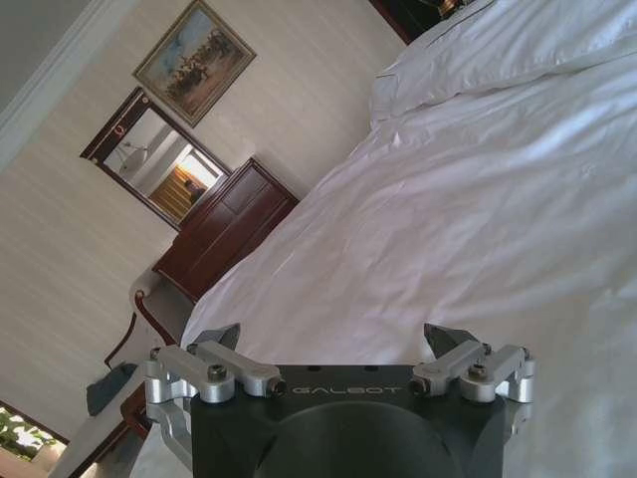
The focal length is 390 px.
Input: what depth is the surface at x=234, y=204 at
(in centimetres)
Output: ~295.3cm
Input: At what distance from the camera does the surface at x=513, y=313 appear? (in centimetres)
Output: ~34.8cm
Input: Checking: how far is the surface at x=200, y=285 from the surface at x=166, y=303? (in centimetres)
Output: ~30.3cm
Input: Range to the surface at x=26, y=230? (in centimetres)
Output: ~324.9cm
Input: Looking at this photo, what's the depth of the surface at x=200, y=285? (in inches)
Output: ~120.7in
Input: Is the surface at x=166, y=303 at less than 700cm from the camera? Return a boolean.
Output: True
